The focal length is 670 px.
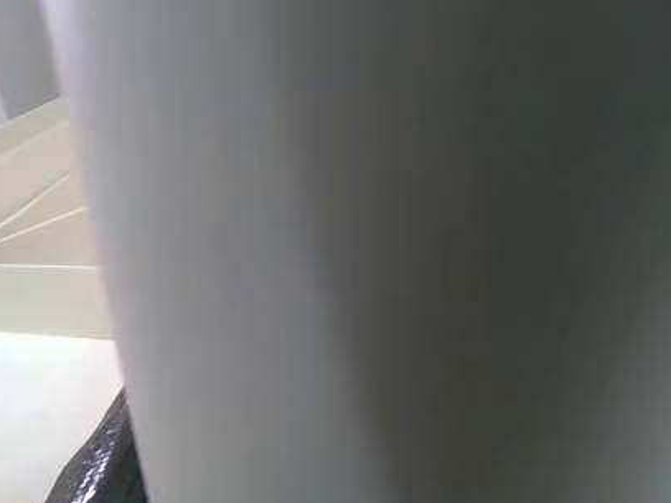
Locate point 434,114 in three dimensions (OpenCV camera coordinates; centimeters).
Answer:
(0.7, -1.0, 4.9)

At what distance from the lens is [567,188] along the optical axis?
0.050 meters

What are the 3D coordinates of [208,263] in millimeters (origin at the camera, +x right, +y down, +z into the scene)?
(-11, 1, 55)

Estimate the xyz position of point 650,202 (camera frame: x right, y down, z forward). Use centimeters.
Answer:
(2.3, -0.4, 5.0)

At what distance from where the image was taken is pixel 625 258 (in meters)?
0.052

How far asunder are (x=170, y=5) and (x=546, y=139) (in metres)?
0.029

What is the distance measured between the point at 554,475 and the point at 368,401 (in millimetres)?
17

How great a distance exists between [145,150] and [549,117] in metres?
0.031

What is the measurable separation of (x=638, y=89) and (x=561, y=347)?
0.066ft

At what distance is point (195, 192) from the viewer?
5.4cm

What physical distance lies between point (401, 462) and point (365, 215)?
0.071 feet

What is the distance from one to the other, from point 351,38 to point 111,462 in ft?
0.147

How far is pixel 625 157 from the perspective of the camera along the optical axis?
0.049 meters

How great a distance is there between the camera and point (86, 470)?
0.063 metres

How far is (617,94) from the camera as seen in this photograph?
4.8cm

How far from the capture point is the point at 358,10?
4.8cm

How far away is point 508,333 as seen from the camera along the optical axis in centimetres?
5.3

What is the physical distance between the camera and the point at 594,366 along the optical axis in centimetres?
5.5
